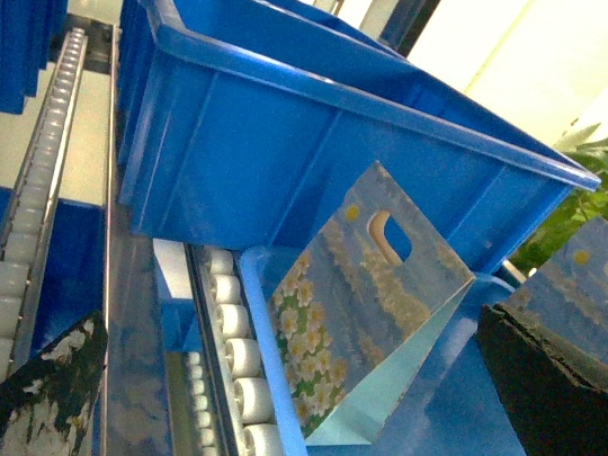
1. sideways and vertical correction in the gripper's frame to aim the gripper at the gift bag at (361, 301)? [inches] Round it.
right: 2 inches, then down: 5 inches
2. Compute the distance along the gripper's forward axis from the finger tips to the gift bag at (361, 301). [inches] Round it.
about 6 inches
